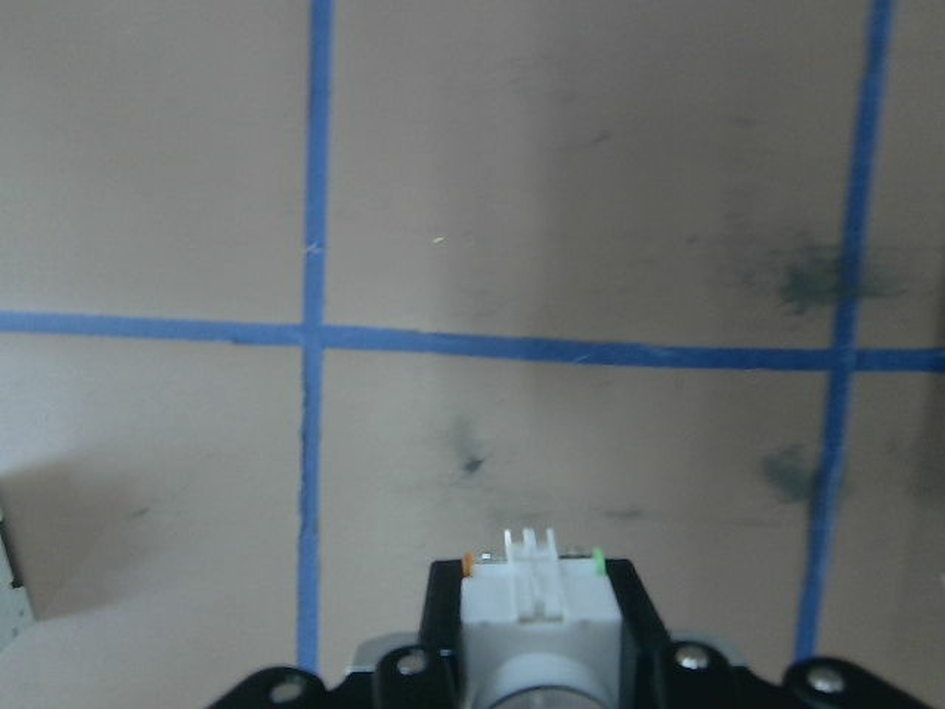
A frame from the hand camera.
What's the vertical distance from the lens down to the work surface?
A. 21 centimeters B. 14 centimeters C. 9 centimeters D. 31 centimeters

D. 31 centimeters

